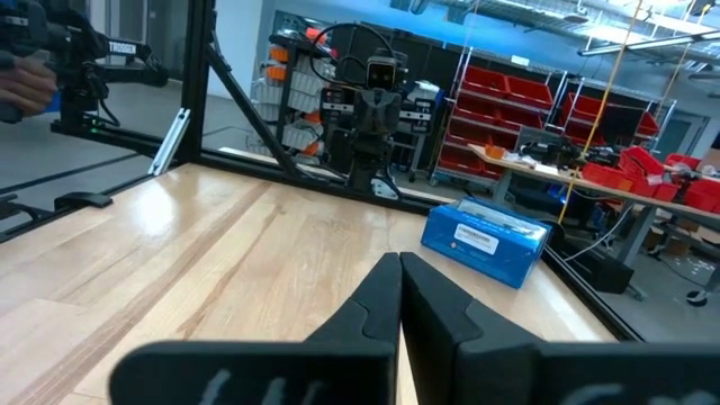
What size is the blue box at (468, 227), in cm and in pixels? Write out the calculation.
Real size ~ 16.8 cm
Opposite edges: (431, 210), (537, 259)
Apparent size = sqrt((537 - 431)**2 + (259 - 210)**2) = 117 px
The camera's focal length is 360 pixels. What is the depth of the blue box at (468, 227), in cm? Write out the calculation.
Distance from the camera = focal length * real size / apparent size = 360 * 16.8 / 117 = 51.7 cm
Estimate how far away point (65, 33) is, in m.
0.641
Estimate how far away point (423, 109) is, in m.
0.574
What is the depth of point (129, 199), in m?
0.515
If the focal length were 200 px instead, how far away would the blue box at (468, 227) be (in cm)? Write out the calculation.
Distance from the camera = focal length * real size / apparent size = 200 * 16.8 / 117 = 28.7 cm
